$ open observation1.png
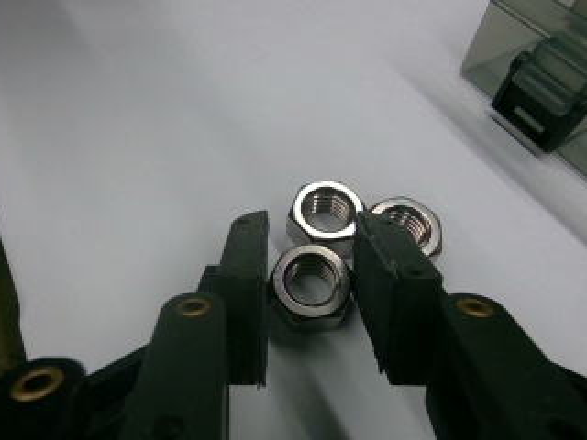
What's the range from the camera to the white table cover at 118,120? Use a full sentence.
The estimated depth of the white table cover at 118,120 from the camera is 0.148 m.
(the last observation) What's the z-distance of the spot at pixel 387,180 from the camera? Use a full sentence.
Seen from the camera, the spot at pixel 387,180 lies at a depth of 0.138 m.
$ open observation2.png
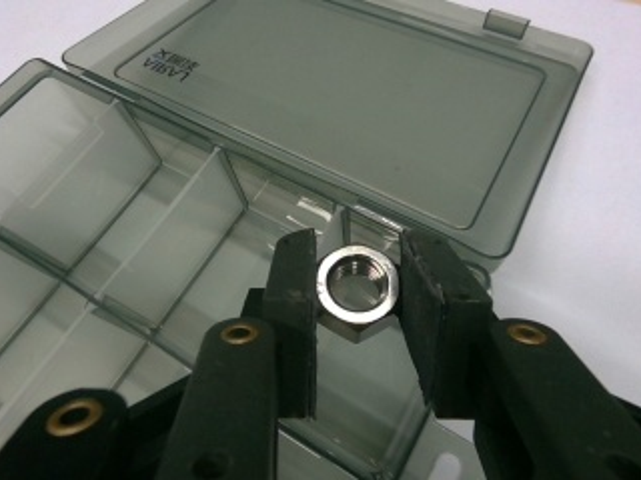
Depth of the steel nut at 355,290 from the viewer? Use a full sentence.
The estimated depth of the steel nut at 355,290 from the camera is 0.096 m.
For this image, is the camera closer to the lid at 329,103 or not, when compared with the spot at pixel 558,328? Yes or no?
No.
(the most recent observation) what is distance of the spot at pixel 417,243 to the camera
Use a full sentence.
The camera's distance to the spot at pixel 417,243 comes out to 0.092 m.
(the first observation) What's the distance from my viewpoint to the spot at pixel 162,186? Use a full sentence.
The depth of the spot at pixel 162,186 is 0.133 m.
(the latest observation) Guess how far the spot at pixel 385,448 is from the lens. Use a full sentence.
Looking through the camera, the spot at pixel 385,448 is about 0.142 m away.
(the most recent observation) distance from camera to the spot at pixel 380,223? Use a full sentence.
The spot at pixel 380,223 appears at a camera distance of 0.133 m.
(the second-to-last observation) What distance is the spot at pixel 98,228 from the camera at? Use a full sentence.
The camera depth at the spot at pixel 98,228 is 0.124 m.
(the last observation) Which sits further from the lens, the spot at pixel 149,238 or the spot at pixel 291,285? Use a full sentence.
Comparing the spot at pixel 291,285 with the spot at pixel 149,238, the object at greater depth is the spot at pixel 149,238.
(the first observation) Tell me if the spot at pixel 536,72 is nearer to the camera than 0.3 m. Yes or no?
Yes.
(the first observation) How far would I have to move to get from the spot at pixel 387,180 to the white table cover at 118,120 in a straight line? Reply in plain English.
Straight-line distance, the spot at pixel 387,180 to the white table cover at 118,120: 0.102 m.
